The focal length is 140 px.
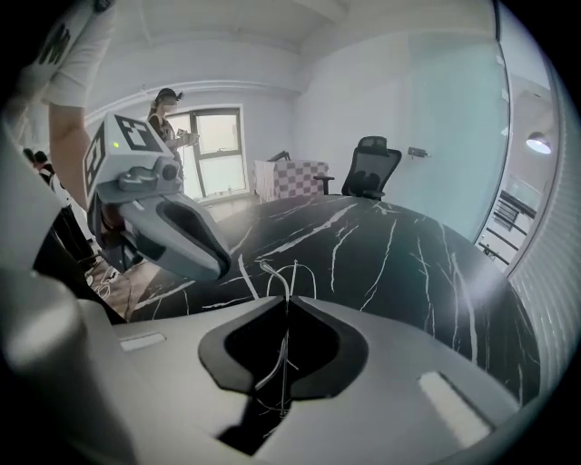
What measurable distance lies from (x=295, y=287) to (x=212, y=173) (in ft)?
10.389

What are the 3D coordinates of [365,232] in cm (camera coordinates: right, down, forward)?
(17.7, 0.7, 29.2)

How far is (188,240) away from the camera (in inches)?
3.97

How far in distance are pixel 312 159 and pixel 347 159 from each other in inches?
29.87

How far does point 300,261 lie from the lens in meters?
0.225

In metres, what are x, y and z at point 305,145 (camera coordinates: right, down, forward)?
(0.318, -1.587, 2.339)

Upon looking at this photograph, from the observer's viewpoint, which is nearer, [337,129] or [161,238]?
[161,238]

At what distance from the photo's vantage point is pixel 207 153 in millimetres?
2340

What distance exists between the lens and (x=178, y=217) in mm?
127

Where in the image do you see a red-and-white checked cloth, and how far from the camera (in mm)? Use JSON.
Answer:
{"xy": [295, 177], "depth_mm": 1331}

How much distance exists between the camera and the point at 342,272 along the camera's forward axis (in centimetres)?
19.9

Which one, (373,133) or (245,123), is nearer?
(373,133)

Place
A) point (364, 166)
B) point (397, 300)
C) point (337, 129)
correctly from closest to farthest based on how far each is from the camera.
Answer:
point (397, 300), point (364, 166), point (337, 129)

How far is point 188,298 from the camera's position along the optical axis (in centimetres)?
15.8

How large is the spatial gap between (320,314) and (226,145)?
10.650 ft

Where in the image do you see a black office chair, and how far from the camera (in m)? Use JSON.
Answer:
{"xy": [370, 167], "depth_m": 1.158}

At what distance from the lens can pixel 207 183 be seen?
261.8 centimetres

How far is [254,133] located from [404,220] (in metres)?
2.926

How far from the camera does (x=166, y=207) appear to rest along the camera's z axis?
0.111 meters
